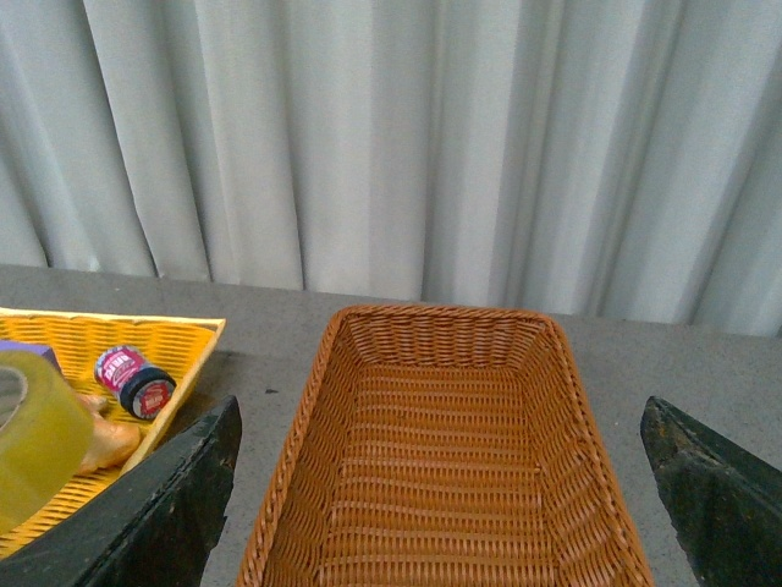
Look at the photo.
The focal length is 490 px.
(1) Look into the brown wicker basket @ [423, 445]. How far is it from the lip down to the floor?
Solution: 5.7 centimeters
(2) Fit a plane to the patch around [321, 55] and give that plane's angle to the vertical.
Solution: 2 degrees
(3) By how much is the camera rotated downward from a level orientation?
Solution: 30 degrees
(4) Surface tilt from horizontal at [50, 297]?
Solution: 0 degrees
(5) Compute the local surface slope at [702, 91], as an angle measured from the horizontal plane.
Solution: 90 degrees
